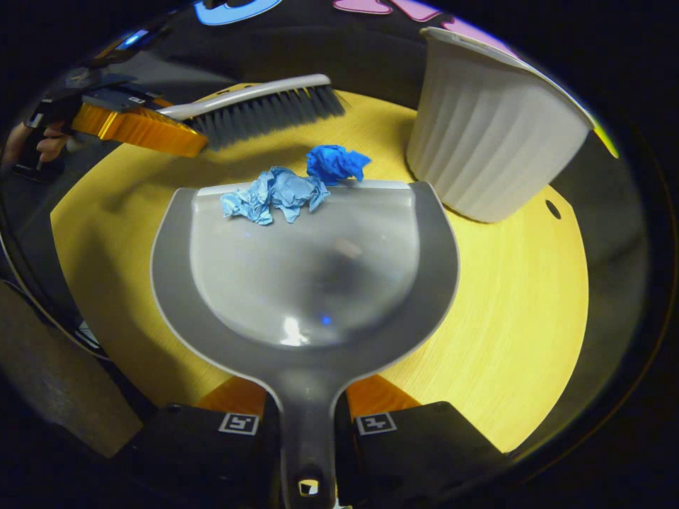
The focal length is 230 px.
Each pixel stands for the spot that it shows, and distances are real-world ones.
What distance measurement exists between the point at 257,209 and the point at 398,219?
4.30 inches

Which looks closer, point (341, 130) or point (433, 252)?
point (433, 252)

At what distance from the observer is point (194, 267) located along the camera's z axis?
0.145 metres

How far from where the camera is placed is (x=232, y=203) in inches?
6.11

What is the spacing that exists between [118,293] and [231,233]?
171 millimetres

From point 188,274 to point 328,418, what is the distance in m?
0.141

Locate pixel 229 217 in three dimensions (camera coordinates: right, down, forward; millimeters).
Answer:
(-86, -34, 161)

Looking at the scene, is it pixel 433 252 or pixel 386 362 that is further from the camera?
pixel 433 252

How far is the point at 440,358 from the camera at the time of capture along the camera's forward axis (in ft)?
0.519

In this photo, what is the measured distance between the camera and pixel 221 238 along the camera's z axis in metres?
0.156

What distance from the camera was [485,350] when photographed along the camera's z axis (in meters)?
0.162

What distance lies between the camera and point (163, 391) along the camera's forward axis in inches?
4.74

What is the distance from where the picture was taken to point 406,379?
0.488 ft

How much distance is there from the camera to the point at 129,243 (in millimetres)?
184

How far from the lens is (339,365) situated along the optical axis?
0.113m

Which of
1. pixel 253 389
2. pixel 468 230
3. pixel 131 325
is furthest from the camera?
pixel 468 230

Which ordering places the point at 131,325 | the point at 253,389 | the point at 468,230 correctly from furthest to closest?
the point at 468,230 → the point at 131,325 → the point at 253,389

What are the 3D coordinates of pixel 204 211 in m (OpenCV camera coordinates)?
(-0.111, -0.042, 0.160)

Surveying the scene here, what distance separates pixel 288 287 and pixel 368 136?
10.37 inches

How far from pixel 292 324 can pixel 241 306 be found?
0.038 m

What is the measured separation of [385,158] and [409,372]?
0.262 m

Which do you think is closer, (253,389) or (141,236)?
(253,389)

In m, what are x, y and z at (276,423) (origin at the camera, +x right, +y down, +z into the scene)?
(-0.021, 0.076, 0.064)
